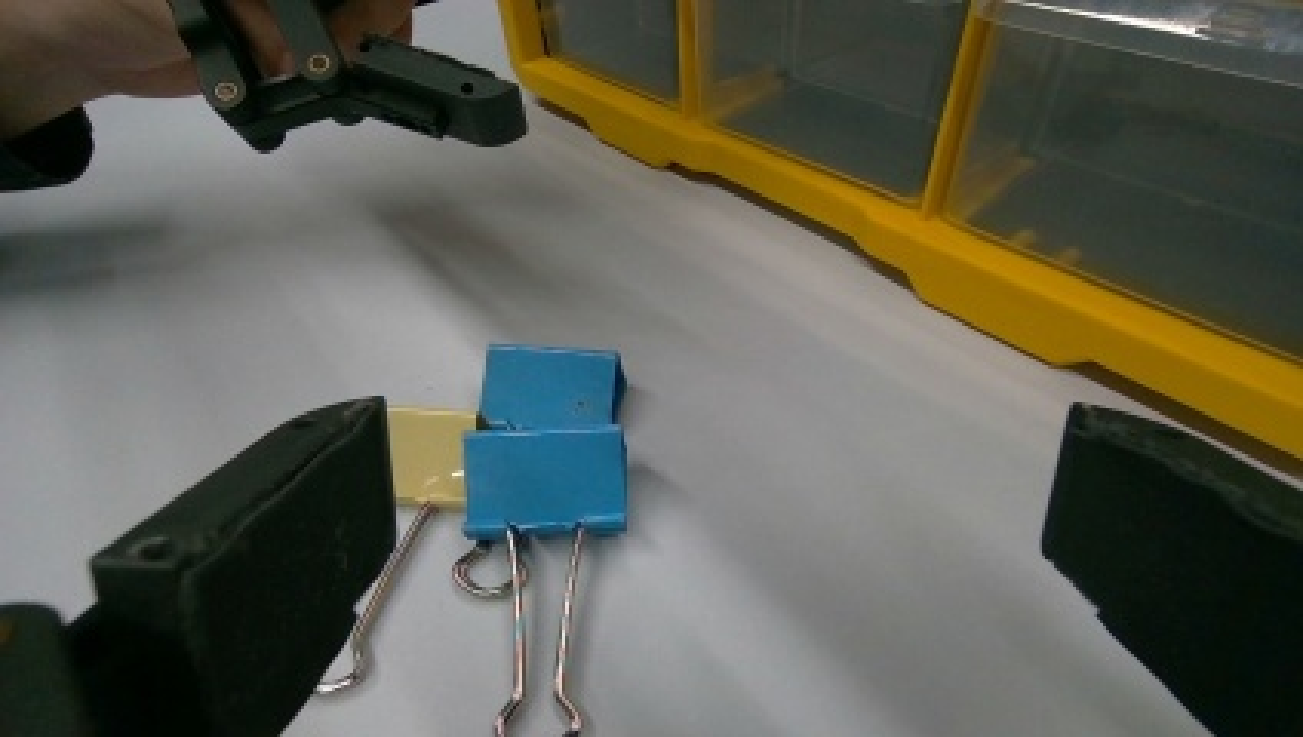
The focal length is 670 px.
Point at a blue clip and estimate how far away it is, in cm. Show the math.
Pixel: (554, 388)
Opposite edges: (484, 386), (622, 386)
Size in pixels = 622 − 484 = 138 px
Physical size ≈ 4.2 cm
Distance = focal length × physical size ÷ size in pixels = 670 × 4.2 ÷ 138 = 20.4 cm
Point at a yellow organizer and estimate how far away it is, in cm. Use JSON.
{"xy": [1043, 145], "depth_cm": 18.9}
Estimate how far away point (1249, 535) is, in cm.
6.2
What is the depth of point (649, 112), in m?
0.31
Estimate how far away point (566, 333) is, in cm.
24.0
